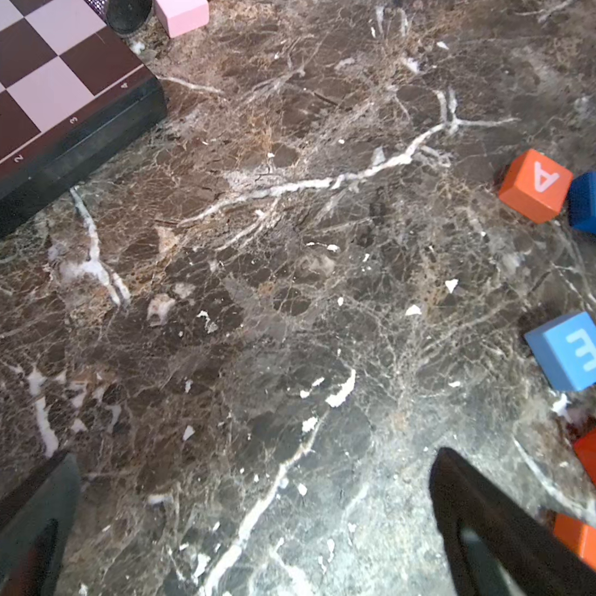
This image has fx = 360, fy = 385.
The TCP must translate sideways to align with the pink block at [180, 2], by 4.5 cm to the left.
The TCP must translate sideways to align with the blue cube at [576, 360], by 16.4 cm to the right.
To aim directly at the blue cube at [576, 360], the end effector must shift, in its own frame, down.
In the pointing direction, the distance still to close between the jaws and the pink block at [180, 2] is 21.1 cm.
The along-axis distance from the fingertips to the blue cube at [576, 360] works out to 8.0 cm.
